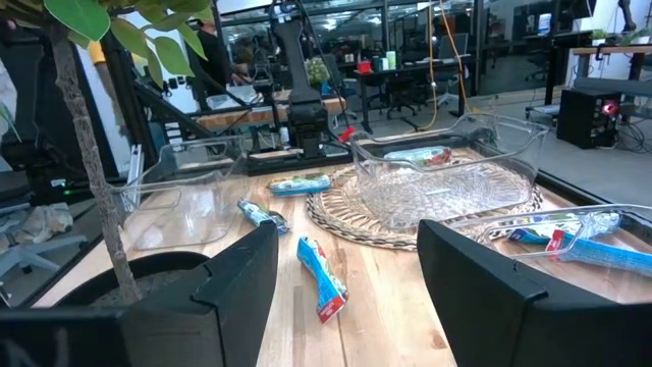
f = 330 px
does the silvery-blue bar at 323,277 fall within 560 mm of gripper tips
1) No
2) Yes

2

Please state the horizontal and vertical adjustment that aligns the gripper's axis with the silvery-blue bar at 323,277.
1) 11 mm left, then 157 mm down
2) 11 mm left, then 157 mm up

1

